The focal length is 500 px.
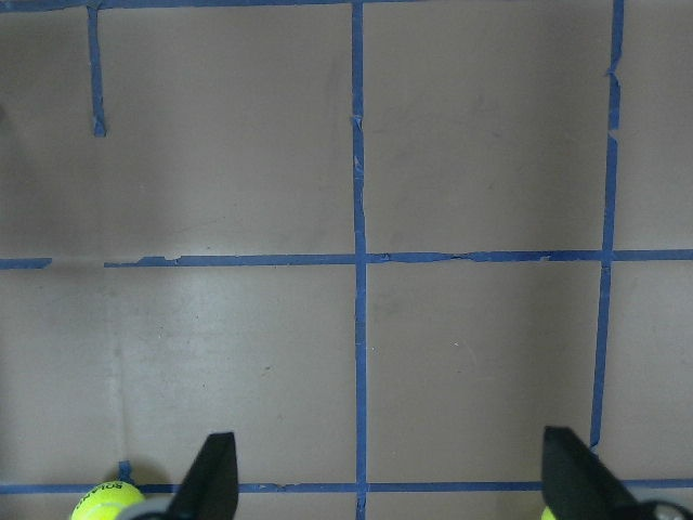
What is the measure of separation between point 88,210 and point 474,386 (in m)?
0.416

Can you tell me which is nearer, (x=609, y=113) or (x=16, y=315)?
(x=609, y=113)

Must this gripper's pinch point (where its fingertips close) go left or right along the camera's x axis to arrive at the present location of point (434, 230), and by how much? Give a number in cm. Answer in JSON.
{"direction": "right", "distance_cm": 6.8}

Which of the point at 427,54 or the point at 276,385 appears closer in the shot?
the point at 427,54

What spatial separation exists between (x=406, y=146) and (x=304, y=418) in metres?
0.288

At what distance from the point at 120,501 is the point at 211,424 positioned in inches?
4.18

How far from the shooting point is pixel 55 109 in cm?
46.8

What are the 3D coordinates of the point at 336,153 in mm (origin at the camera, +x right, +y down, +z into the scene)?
(-16, -97, 472)

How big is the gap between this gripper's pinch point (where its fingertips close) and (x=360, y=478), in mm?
396

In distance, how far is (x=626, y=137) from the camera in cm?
46.8

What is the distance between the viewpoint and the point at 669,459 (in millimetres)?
512

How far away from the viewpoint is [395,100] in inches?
18.30

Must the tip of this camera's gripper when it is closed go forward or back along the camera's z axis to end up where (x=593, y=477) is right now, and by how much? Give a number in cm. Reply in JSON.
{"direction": "back", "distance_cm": 4.2}

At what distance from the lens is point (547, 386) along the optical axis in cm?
50.2

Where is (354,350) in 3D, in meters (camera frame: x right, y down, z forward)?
(0.002, 0.093, 0.498)

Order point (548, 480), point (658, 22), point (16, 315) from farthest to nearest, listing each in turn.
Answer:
point (16, 315)
point (658, 22)
point (548, 480)

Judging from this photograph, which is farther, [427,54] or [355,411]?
[355,411]

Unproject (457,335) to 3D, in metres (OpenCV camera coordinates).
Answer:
(0.103, 0.078, 0.495)

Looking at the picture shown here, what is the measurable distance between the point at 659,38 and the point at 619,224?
173mm

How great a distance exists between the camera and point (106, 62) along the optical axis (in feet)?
1.516

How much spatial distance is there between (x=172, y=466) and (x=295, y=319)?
20.4 cm

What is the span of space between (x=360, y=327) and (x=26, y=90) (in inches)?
15.23

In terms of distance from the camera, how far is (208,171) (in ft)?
1.558

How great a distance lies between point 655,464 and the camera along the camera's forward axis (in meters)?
0.513

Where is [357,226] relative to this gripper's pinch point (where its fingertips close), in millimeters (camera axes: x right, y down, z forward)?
(-6, -88, 322)

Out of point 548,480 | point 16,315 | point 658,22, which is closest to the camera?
point 548,480

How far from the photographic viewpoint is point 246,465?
1.694 feet
